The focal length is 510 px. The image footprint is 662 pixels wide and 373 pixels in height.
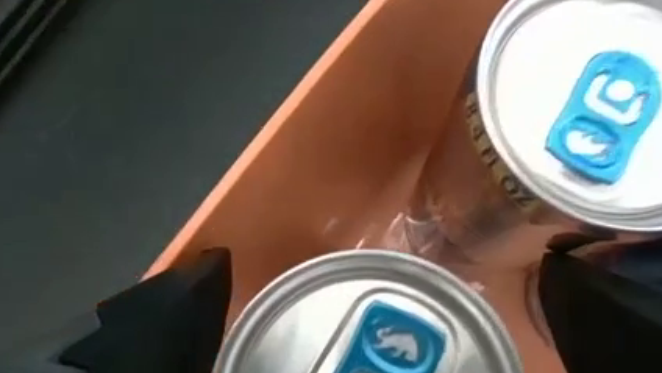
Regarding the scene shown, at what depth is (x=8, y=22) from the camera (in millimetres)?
236

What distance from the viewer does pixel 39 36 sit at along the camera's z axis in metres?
0.25

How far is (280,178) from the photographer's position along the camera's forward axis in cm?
12.6

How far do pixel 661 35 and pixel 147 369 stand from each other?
0.10 m

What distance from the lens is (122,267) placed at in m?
0.22

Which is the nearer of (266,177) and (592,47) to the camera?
(592,47)

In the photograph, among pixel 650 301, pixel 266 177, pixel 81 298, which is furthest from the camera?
pixel 81 298

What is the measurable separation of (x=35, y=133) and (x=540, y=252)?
0.23m

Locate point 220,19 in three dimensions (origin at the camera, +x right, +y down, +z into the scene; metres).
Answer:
(-0.053, -0.081, 0.245)

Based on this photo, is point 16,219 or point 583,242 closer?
point 583,242

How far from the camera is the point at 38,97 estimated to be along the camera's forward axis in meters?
0.24

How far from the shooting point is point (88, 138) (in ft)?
0.77

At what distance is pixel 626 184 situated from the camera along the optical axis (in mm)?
76

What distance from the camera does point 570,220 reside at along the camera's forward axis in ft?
0.25

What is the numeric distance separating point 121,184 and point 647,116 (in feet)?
0.69

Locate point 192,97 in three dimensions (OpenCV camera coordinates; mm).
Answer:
(-64, -41, 236)

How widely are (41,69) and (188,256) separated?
0.18 metres
